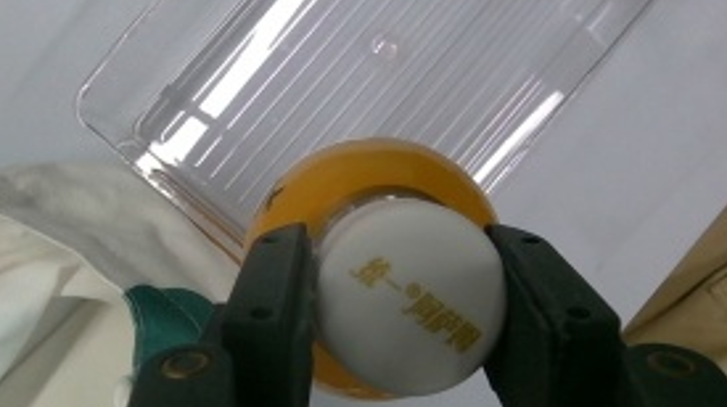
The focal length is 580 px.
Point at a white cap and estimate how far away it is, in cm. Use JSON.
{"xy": [408, 262], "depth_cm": 9.1}
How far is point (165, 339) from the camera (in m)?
0.191
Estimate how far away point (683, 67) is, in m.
0.333
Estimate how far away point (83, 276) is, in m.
0.242
